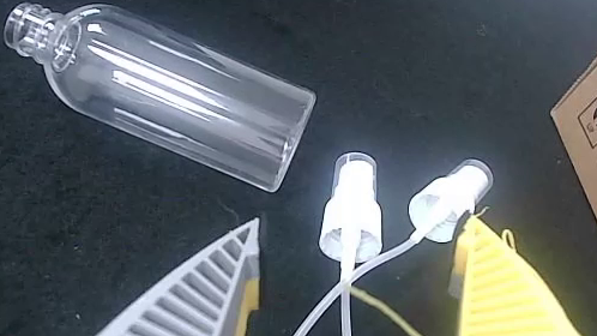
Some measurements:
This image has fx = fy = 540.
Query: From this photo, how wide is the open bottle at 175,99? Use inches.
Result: ~1.8 in
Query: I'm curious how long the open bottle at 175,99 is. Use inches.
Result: ~4.8 in
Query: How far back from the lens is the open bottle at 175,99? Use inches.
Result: ~8.1 in
